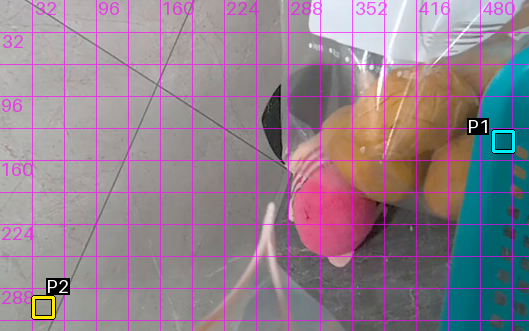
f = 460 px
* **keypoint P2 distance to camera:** 472 millimeters
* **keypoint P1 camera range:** 256 millimeters
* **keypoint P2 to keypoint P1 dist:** 449 millimeters
